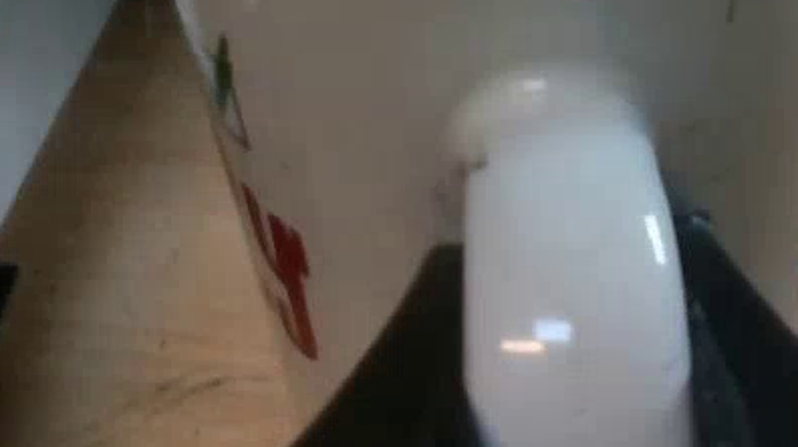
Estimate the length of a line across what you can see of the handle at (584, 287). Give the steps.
True size ≈ 1.6 cm
Edge pixels: (464, 293), (681, 284)
Size in pixels = √((681 - 464)² + (293 - 284)²) = 217 px
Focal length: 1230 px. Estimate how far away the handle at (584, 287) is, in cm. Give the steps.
Depth = focal length × true size / size in pixels = 1230 × 1.6 / 217 = 9.1 cm
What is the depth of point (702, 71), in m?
0.116
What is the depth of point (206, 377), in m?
0.188
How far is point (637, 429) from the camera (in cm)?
8.2
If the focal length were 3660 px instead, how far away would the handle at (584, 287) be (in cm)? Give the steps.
Depth = focal length × true size / size in pixels = 3660 × 1.6 / 217 = 27.0 cm
